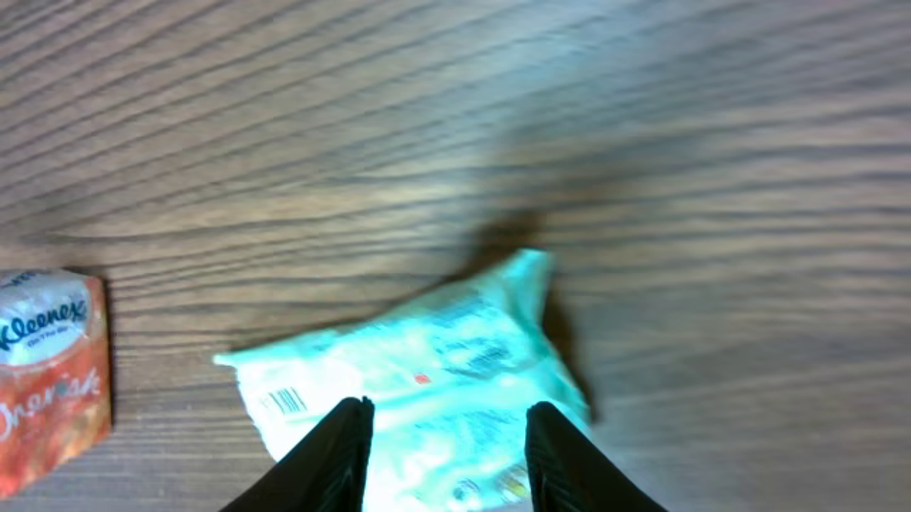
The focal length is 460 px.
- Would the claim 'the pale teal packet near x=453, y=363 sits to the left of the orange packet near x=54, y=371 from the camera's view' be a mistake?
- Yes
- To separate the pale teal packet near x=453, y=363 from the orange packet near x=54, y=371 by inserting the gripper between them, on which side of the orange packet near x=54, y=371 does it enter in the image, right or left?
- Right
